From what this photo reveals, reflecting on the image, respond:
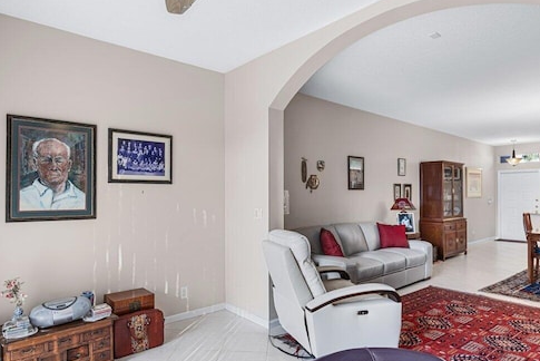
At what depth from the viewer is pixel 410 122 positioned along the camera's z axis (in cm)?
701

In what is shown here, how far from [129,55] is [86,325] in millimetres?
2394

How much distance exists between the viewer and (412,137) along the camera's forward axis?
7.18m

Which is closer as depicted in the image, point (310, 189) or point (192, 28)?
point (192, 28)

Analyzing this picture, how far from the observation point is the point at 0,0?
249 centimetres

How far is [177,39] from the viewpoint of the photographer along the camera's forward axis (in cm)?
318

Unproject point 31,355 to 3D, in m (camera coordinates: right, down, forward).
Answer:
(-1.58, 1.16, 2.28)

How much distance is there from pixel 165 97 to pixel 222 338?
7.84ft

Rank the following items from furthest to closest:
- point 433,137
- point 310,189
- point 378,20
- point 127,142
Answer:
point 433,137 > point 310,189 > point 127,142 > point 378,20

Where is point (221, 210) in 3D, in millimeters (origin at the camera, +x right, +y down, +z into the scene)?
(-555, 333, 3992)

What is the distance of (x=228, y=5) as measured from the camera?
8.57 ft

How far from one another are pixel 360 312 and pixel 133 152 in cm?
242

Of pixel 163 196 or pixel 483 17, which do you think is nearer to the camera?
pixel 483 17

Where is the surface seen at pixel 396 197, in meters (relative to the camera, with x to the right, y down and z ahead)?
(2.33, 0.32, 6.71)

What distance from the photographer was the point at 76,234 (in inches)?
117

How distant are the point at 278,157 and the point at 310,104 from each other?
178 cm

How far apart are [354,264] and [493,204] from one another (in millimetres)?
7853

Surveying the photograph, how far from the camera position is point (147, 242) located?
11.2 feet

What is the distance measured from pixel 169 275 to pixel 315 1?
2.77 meters

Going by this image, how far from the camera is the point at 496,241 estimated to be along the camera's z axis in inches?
388

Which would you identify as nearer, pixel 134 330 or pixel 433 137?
pixel 134 330

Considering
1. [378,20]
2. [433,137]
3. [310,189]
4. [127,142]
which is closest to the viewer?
[378,20]

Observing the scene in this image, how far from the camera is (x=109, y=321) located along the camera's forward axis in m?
2.66
